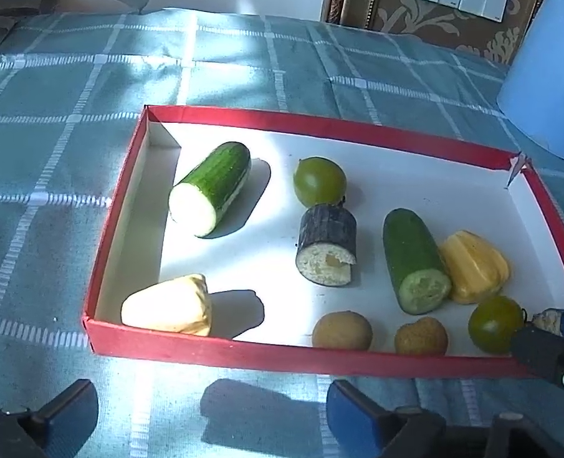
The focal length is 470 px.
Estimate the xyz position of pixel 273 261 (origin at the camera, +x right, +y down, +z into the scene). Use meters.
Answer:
(-0.005, 0.019, 0.276)

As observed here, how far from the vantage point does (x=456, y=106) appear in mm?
489

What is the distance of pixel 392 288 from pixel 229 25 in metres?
0.406

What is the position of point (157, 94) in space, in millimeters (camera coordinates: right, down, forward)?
(-108, -122, 394)

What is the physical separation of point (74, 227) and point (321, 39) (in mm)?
411

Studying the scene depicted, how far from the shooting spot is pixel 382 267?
0.950 ft

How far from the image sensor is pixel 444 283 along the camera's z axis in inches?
9.88

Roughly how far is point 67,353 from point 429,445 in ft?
0.623

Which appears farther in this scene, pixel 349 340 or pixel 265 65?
pixel 265 65

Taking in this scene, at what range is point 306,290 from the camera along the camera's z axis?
0.265 metres

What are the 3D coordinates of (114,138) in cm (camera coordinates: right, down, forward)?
(-12.6, -7.2, 33.7)

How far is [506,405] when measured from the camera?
0.779ft

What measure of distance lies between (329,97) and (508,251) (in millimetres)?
218

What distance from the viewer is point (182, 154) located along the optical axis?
331mm

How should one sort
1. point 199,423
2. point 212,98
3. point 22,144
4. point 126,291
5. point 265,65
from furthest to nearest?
point 265,65 > point 212,98 > point 22,144 > point 126,291 > point 199,423

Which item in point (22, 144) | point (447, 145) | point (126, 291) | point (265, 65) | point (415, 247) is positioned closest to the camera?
point (126, 291)

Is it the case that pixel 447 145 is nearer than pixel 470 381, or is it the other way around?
pixel 470 381

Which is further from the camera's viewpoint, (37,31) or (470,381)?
(37,31)

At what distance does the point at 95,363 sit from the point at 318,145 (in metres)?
0.225

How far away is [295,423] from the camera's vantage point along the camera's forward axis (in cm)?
21.1

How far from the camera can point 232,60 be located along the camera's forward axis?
466 millimetres

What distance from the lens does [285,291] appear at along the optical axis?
26.2 cm

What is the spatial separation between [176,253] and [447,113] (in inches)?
13.60
